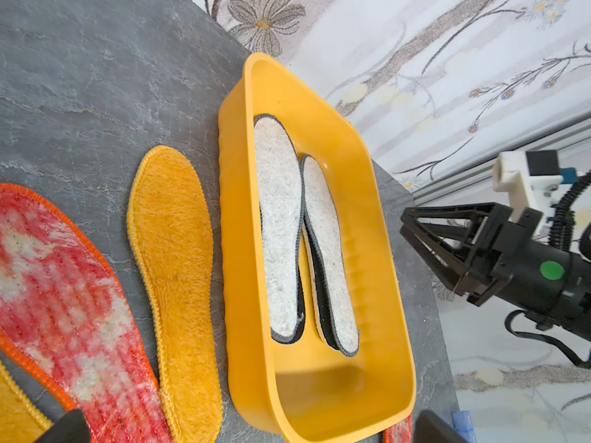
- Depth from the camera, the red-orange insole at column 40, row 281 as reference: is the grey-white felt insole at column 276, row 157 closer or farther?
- farther
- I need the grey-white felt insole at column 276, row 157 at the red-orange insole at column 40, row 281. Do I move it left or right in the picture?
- left
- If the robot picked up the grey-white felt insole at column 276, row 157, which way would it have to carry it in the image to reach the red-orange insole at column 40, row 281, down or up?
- down
